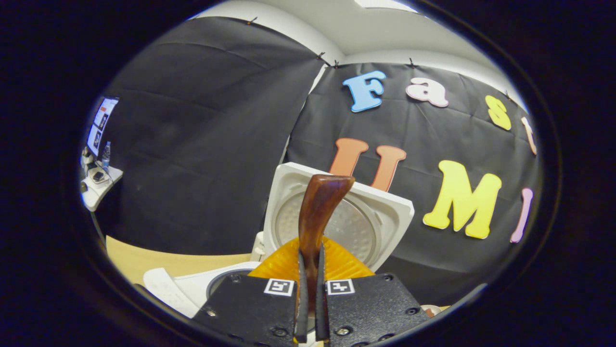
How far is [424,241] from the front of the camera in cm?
39.7

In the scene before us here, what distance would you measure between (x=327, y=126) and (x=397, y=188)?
1.606 ft

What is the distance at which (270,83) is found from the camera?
2.445 ft

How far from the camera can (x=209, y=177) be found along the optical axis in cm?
71.5

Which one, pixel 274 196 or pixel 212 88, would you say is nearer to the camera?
pixel 274 196

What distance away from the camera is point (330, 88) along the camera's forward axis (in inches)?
32.10

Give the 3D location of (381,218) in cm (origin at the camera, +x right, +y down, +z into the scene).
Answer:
(9.9, 6.5, 18.7)

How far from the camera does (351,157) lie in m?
0.64

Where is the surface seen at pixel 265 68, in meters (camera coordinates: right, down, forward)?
(-0.281, -0.803, 0.743)

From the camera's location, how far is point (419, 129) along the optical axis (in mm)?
516

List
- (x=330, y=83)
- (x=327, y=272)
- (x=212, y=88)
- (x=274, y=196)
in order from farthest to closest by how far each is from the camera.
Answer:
1. (x=330, y=83)
2. (x=212, y=88)
3. (x=274, y=196)
4. (x=327, y=272)

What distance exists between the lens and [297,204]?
0.903ft

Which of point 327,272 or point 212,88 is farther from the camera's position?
point 212,88

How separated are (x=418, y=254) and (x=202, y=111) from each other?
1.24 metres

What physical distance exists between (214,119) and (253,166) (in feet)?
1.29

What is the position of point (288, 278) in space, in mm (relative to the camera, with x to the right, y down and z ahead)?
(-12, 71, 74)

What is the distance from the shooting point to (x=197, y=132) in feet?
2.06

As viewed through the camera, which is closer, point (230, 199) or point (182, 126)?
point (182, 126)

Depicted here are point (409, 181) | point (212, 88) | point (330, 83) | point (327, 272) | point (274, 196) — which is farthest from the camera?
point (330, 83)

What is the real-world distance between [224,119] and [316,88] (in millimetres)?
622

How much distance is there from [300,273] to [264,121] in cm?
87.8

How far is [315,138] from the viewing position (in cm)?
77.5

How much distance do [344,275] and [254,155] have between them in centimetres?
85.6
